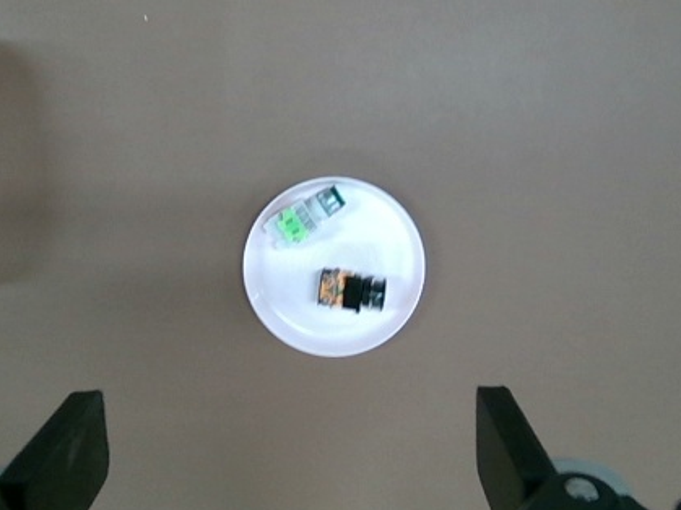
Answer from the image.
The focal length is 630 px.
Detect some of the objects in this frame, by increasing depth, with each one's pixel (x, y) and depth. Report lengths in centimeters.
1. small clear bottle: [294, 224], 62.6 cm
2. white round plate: [374, 234], 65.1 cm

